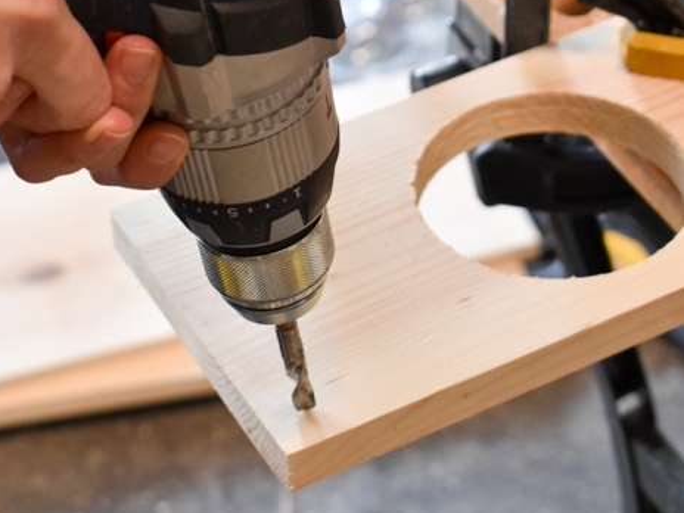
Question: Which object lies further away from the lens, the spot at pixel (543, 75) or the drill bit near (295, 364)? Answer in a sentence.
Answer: Between the drill bit near (295, 364) and the spot at pixel (543, 75), the one that lies farther from the camera is the spot at pixel (543, 75).

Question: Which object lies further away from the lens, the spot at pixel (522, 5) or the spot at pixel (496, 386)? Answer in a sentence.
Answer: Between the spot at pixel (496, 386) and the spot at pixel (522, 5), the one that lies farther from the camera is the spot at pixel (522, 5).

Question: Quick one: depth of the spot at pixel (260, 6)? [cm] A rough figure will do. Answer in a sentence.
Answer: As far as I can tell, the spot at pixel (260, 6) is 57cm from the camera.

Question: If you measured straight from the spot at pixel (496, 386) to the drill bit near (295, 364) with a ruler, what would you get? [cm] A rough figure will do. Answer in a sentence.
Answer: The actual distance between the spot at pixel (496, 386) and the drill bit near (295, 364) is close to 7cm.

